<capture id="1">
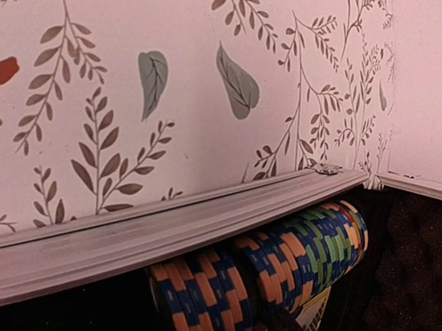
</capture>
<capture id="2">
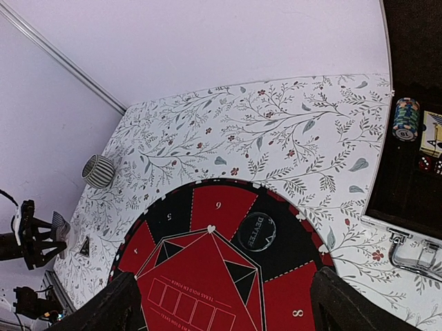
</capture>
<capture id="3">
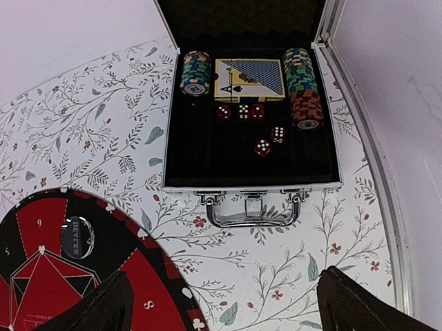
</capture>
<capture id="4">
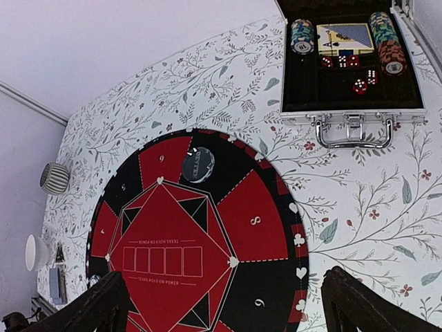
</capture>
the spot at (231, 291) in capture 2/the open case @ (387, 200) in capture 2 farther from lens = The spot at (231, 291) in capture 2
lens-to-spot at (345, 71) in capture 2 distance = 39 centimetres
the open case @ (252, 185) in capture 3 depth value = 24 centimetres
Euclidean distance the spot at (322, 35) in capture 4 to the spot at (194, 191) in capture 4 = 33 centimetres
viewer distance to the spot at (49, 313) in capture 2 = 47 centimetres
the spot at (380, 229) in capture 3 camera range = 24 centimetres
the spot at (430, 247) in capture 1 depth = 13 centimetres
